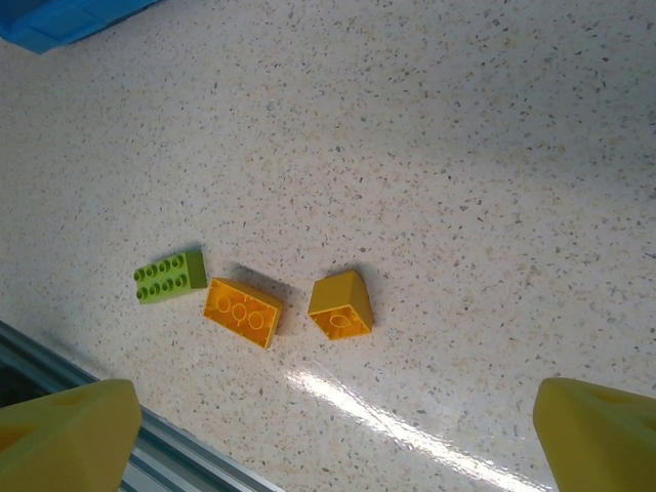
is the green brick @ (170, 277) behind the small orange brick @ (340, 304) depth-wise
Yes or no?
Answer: yes
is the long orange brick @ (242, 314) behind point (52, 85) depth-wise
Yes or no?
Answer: no
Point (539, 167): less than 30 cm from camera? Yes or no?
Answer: yes
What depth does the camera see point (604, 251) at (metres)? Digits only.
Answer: 0.212
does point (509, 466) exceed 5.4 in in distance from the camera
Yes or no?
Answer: yes
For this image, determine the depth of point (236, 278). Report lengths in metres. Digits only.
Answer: 0.324
